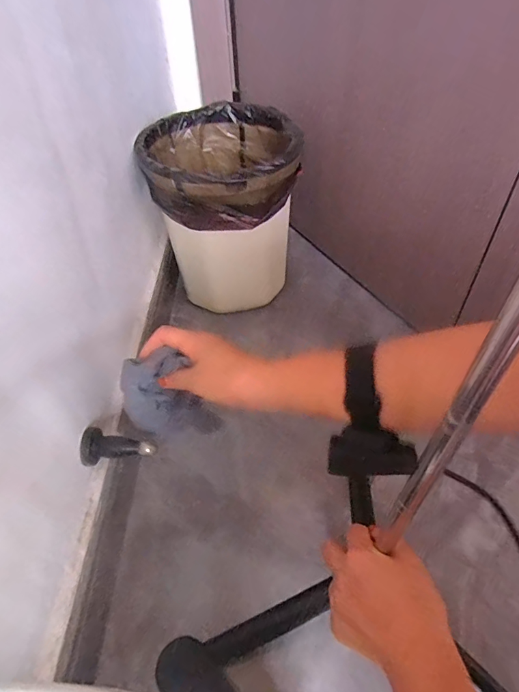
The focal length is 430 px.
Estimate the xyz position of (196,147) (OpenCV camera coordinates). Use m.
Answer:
(-0.118, -0.372, 0.794)

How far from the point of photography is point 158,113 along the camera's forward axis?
2.842ft

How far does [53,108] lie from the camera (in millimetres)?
405

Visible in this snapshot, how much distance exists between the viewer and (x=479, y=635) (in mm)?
468

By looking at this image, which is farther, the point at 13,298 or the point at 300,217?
the point at 300,217

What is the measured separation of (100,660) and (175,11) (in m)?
1.165

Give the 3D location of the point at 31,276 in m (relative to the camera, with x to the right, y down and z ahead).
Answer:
(-0.197, -0.060, 0.369)

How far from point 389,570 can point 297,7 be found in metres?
0.848

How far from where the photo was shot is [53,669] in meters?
0.375

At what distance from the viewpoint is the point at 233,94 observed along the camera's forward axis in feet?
3.326

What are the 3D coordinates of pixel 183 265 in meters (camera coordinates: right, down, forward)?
(-0.138, -0.145, 0.769)

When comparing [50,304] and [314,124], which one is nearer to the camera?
[50,304]

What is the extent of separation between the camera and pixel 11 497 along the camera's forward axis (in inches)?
13.22

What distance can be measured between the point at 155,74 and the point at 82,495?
822 millimetres

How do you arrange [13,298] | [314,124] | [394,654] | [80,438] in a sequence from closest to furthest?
[394,654], [13,298], [80,438], [314,124]

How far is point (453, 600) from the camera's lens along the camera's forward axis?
1.614 feet

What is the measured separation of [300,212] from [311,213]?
0.127 ft

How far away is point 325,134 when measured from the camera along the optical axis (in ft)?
2.809

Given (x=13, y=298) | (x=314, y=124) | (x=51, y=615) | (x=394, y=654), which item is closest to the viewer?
(x=394, y=654)

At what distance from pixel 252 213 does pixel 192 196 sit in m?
0.094

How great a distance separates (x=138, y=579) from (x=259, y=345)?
39.3 centimetres

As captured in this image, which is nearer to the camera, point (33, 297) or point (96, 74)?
point (33, 297)

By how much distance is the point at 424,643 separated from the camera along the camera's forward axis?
0.301 meters
